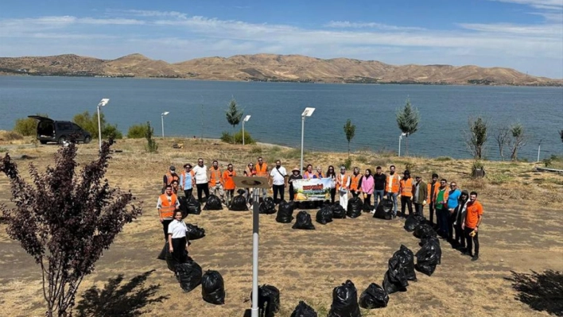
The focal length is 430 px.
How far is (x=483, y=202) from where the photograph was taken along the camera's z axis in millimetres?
16109

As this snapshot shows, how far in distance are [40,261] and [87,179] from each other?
136 centimetres

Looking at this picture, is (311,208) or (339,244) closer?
(339,244)

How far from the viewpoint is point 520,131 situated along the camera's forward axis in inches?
1415

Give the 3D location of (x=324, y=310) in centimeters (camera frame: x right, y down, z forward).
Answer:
(78, 273, 765)

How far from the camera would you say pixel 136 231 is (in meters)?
11.9

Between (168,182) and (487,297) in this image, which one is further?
(168,182)

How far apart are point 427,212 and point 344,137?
125 feet

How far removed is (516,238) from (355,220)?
4.54 meters

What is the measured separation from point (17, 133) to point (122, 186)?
24.4 meters

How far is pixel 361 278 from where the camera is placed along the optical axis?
9078 mm

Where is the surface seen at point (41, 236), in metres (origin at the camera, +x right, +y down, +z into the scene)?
(-3.06, 0.99, 5.43)

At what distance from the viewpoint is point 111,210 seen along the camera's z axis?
19.4ft

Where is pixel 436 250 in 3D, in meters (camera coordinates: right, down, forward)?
(3.44, 2.05, 9.46)

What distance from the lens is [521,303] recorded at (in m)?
8.09

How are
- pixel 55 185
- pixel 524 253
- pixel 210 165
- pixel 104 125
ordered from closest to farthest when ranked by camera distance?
1. pixel 55 185
2. pixel 524 253
3. pixel 210 165
4. pixel 104 125

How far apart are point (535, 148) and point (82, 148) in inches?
1719

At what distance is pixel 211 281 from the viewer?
7809 millimetres

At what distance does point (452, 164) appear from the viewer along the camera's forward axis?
26.7 meters

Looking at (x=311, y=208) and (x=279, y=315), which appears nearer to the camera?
(x=279, y=315)

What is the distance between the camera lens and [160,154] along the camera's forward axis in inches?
1048

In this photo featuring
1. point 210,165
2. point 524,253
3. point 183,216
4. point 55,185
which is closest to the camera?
point 55,185

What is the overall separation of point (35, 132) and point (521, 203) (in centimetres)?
3955
